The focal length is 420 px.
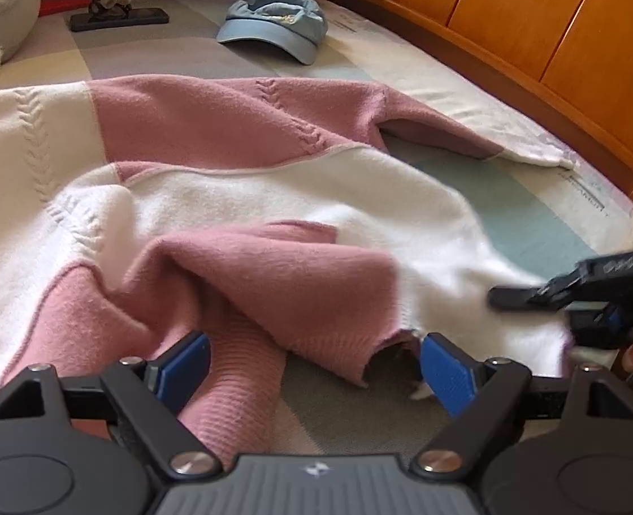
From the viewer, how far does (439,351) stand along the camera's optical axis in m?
0.12

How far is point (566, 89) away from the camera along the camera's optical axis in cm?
66.4

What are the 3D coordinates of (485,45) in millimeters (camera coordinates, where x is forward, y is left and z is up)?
(762, -360, 446)

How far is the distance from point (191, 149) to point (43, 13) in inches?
19.82

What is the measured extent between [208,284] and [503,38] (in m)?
0.82

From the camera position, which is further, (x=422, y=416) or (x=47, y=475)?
(x=422, y=416)

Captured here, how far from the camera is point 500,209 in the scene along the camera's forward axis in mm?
425

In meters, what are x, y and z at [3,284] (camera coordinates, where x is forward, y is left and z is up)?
(0.201, 0.187, -0.019)

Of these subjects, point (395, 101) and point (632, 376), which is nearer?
point (632, 376)

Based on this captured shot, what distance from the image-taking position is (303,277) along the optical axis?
20.3cm

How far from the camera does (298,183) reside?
34.2cm

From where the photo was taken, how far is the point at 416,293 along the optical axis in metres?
0.23

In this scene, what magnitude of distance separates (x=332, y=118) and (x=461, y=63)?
0.58 m

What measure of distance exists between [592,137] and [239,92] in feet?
2.17

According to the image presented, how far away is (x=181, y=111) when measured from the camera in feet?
1.05

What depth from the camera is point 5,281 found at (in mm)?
203

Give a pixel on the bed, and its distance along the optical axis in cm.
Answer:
[536,231], 42.0 cm

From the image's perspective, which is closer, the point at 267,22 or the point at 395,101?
the point at 395,101
